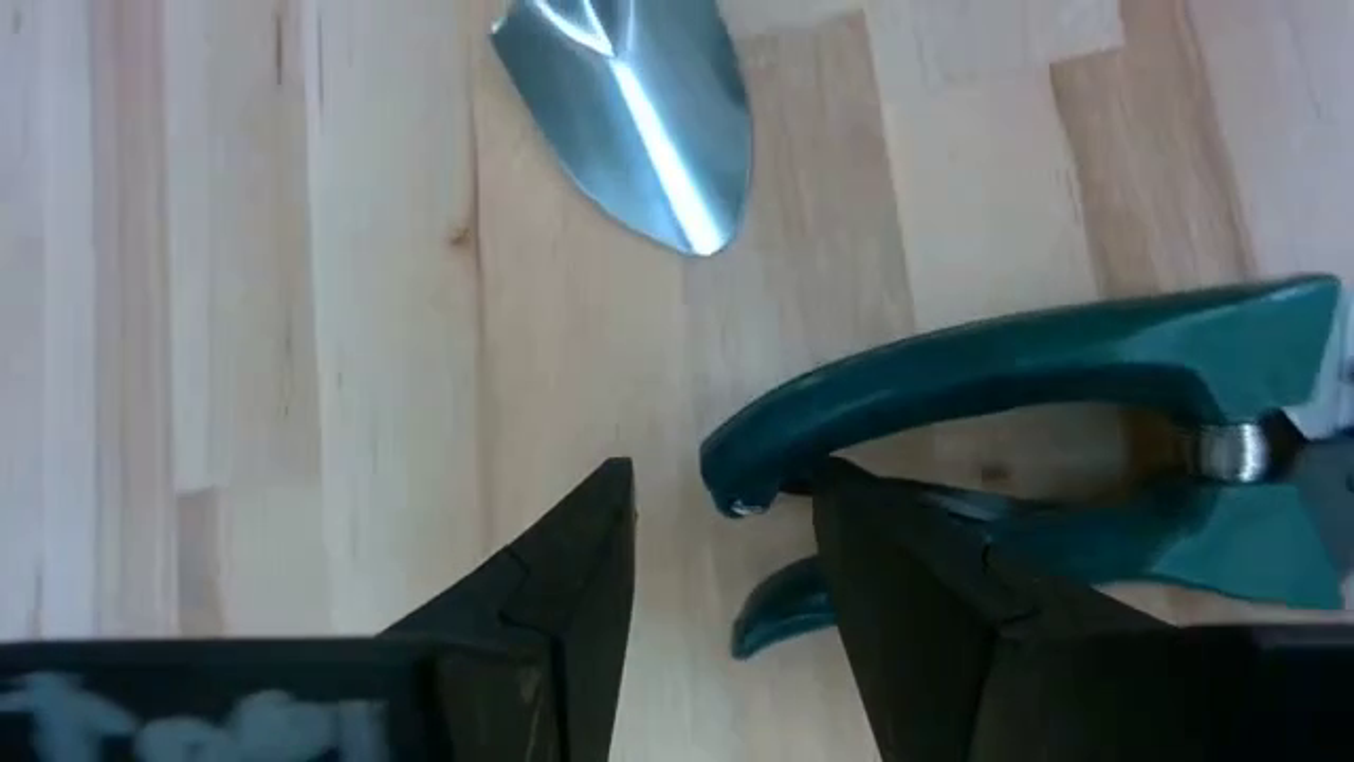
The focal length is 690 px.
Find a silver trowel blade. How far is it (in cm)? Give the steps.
Location: (623, 64)
Endpoints: (540, 128), (749, 128)
Size in pixels = 749 − 540 = 209 px
Actual size ≈ 4.5 cm
Distance from the camera = focal length × actual size / size in pixels = 690 × 4.5 / 209 = 14.9 cm
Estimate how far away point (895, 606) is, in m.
0.08
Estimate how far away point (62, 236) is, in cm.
19.4
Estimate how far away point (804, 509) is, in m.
0.14
